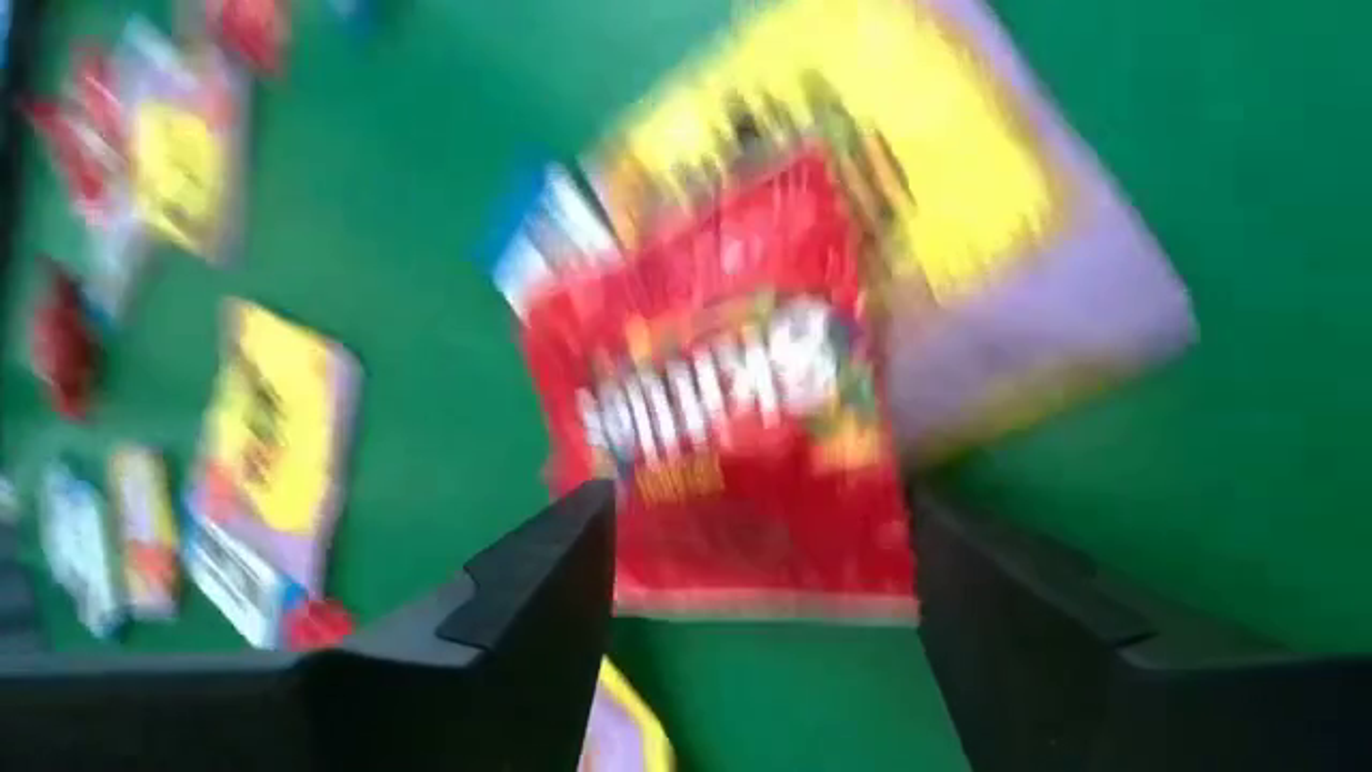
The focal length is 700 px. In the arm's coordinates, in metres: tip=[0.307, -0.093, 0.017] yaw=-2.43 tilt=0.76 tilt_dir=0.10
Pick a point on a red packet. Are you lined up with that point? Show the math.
Red packet: pixel (721, 419)
Going straight down, the gripper lands at: (788, 504)
Offset right in the picture ~ -0.012 m
Offset up in the picture ~ 0.014 m
Picture right, in the arm's axes = (cos(yaw), sin(yaw)) = (cos(-2.43), sin(-2.43)) = (-0.757, -0.653)
Picture up, in the arm's axes = (-sin(yaw), cos(yaw)) = (0.653, -0.757)
Move = offset right * picture right + offset up * picture up = -0.012 * (-0.757, -0.653) + 0.014 * (0.653, -0.757) = (0.018, -0.003) m
New position = tip + move = (0.307, -0.093) + (0.018, -0.003) = (0.325, -0.096) m
Distance to move = sqrt(0.018**2 + (-0.003)**2) = 0.018 m
Lined up (within 0.02 m)? 0.018 < 0.02, so yes
